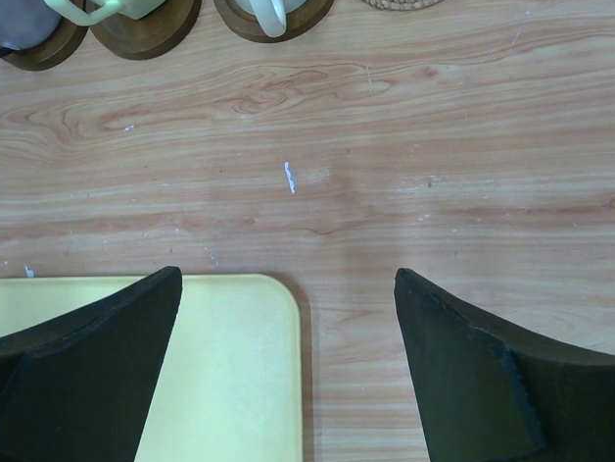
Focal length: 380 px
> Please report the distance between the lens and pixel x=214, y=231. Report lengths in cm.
31.1 cm
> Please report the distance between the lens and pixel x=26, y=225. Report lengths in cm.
34.4 cm
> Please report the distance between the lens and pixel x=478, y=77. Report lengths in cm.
28.7 cm
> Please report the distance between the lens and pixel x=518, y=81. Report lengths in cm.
28.2 cm
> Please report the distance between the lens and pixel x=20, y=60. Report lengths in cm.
35.3 cm
